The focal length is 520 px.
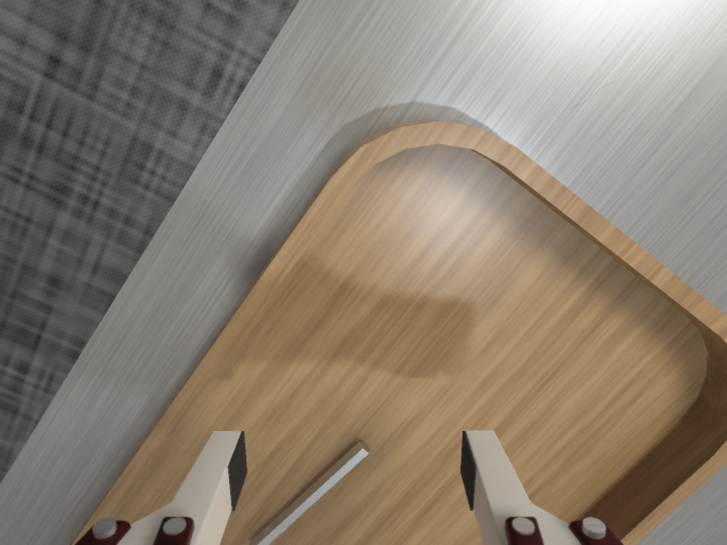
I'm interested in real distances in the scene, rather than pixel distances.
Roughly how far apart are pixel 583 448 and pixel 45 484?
0.219m

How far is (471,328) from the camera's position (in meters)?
0.193

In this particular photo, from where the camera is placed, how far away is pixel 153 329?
194 mm

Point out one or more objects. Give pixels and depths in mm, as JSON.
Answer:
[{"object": "tray", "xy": [445, 352], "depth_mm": 195}]

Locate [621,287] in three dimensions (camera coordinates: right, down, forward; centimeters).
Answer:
(9.3, 0.5, 18.8)

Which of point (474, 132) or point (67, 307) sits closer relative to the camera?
point (474, 132)

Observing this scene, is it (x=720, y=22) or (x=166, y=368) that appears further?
(x=166, y=368)

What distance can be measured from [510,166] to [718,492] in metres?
0.176

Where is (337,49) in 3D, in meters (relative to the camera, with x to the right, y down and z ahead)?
(-0.008, -0.071, 0.166)

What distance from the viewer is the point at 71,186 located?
0.586ft

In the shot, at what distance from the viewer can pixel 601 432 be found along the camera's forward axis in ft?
0.679

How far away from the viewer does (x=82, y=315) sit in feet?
0.634

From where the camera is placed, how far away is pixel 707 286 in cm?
19.2

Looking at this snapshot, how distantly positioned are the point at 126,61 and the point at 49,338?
0.105 metres

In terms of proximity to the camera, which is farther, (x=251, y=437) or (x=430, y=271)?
(x=251, y=437)

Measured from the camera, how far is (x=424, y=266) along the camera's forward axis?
185mm

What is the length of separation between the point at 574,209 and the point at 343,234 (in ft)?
0.244

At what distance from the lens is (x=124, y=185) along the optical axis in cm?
17.9
